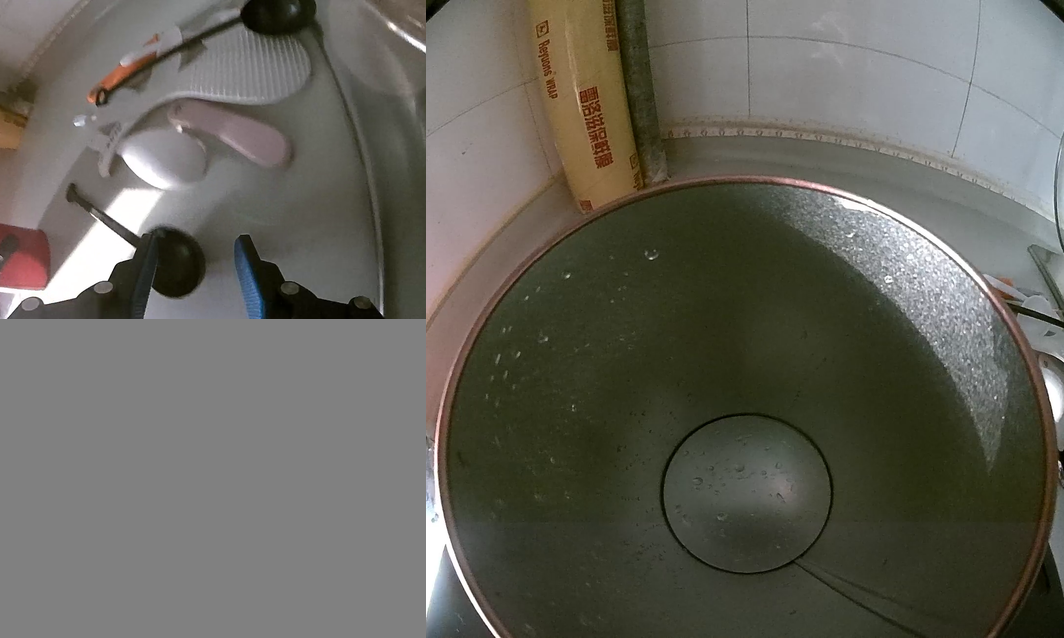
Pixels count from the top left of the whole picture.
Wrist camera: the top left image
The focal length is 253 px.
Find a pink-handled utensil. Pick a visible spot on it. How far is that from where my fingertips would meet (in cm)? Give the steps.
Where the fingertips would meet: at (194, 242), depth ≈ 12.9 cm
Pink-handled utensil: at (236, 136), depth ≈ 14.4 cm
Forward = object depth - fingertip depth = 14.4 - 12.9 = 1.5 cm
Right of the fingertips ≈ 2.5 cm
Down from the fingertips ≈ -5.8 cm
Distance = √(forward² + right² + down²) = √(1.5² + 2.5² + (-5.8)²) = 6.5 cm
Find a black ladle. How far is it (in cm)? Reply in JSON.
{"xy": [175, 266], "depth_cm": 13.3}
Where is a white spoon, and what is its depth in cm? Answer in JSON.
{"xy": [163, 165], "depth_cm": 15.9}
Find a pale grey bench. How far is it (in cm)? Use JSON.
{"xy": [269, 205], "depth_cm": 12.8}
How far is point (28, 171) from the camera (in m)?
0.374
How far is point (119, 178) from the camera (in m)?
0.208
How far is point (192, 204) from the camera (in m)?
0.158
